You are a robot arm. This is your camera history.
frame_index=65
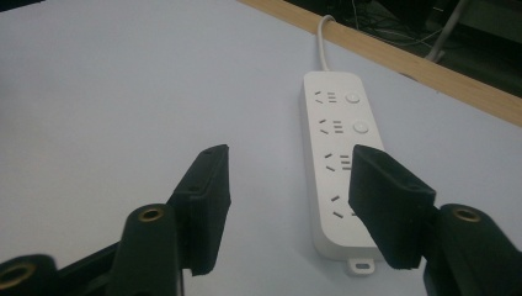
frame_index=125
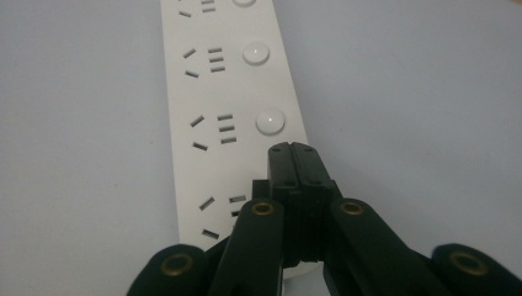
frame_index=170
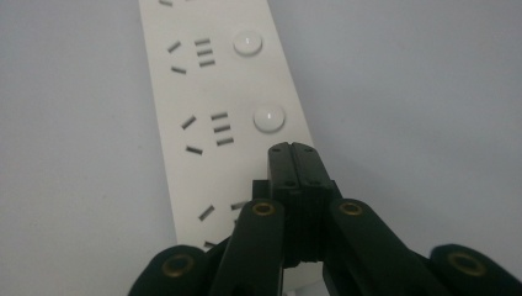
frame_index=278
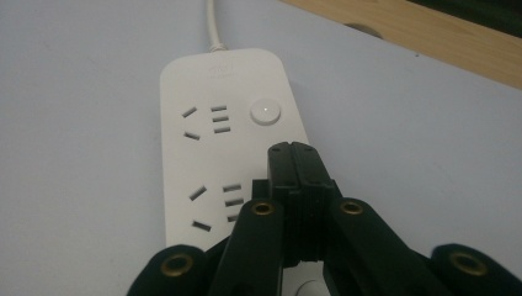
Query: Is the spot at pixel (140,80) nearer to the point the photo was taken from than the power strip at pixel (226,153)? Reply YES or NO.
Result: NO.
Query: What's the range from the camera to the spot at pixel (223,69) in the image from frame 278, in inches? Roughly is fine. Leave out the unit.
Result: 6
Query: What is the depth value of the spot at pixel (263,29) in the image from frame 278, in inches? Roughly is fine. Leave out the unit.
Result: 8
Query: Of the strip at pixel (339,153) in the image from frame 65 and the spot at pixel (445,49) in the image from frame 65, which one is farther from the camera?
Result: spot at pixel (445,49) in the image from frame 65
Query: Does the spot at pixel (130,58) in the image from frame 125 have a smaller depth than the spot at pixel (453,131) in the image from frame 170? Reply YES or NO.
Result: NO.
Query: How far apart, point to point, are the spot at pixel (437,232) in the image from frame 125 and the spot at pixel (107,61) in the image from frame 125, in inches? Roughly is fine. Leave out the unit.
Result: 9
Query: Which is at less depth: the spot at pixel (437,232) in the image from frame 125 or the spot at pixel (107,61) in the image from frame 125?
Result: spot at pixel (437,232) in the image from frame 125
